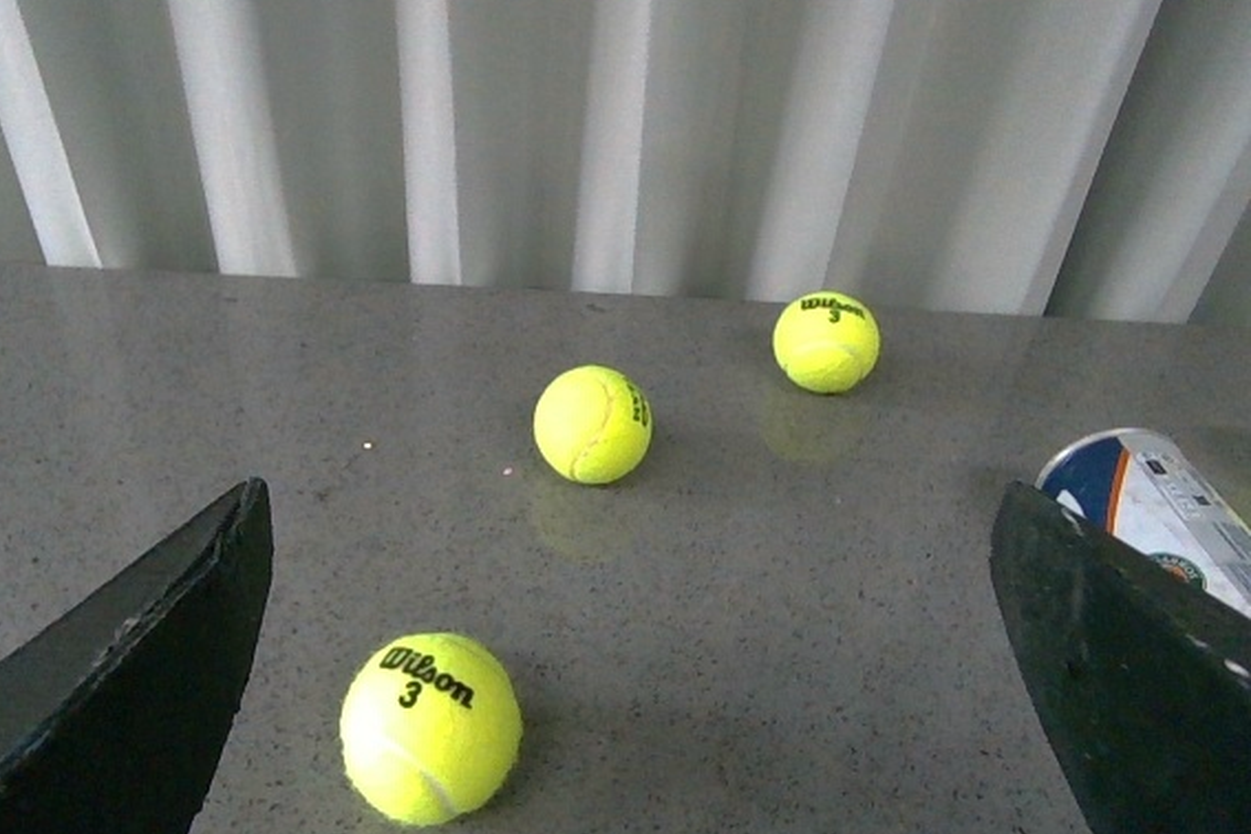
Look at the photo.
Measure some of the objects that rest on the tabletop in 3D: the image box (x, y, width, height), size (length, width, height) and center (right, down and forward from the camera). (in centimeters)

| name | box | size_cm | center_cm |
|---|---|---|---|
| yellow tennis ball | [340, 633, 183, 194] | [6.3, 5.5, 6.1] | [-7.4, 12.7, 34.4] |

